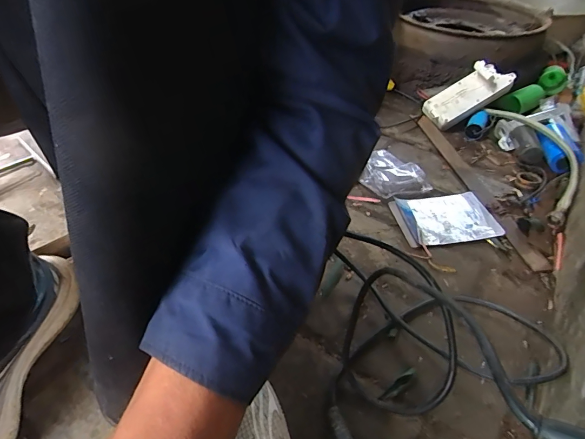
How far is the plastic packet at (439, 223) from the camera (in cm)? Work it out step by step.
Edge pixels: (388, 203), (505, 233)
Real span ≈ 18.8 cm
Span in pixels = √((505 - 388)² + (233 - 203)²) = 121 px
Focal length ≈ 380 px
Depth = focal length · real span / span in pixels = 380 · 18.8 / 121 = 59.0 cm
